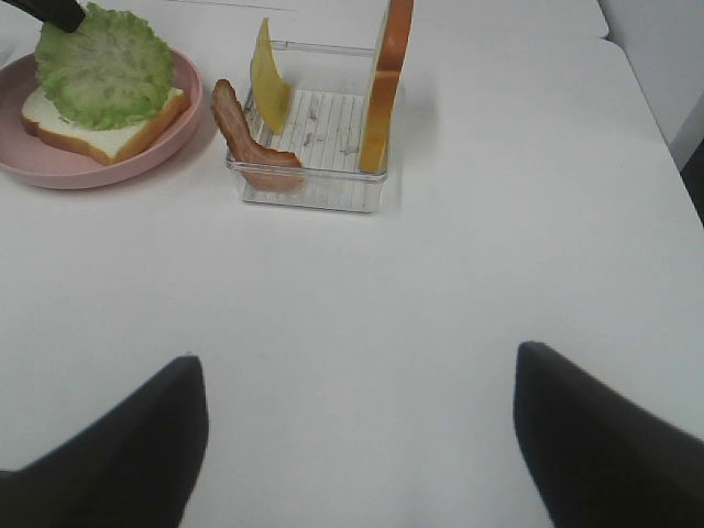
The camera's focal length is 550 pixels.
Before grasping the bread seen at column 394, row 32, what lateral and vertical alignment move is needed, in cm? Number only. Count left and up as positive.
Answer: [-3.8, +7.3]
Report the distance the bread seen at column 394, row 32 lies ahead of the fingertips along the gripper's heading. Answer in cm. Number only.
Answer: 34.2
